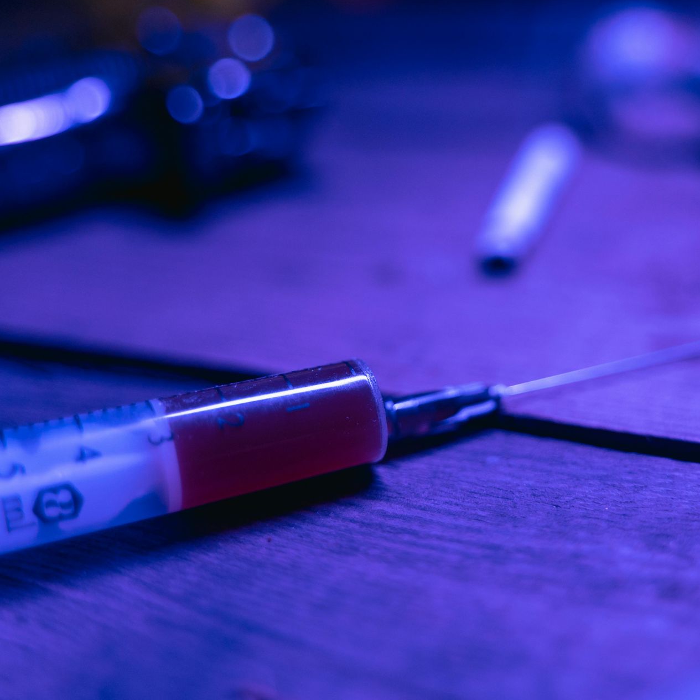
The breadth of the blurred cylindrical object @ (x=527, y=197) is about 0.009 metres.
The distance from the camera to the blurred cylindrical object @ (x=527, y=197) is 0.144 metres.
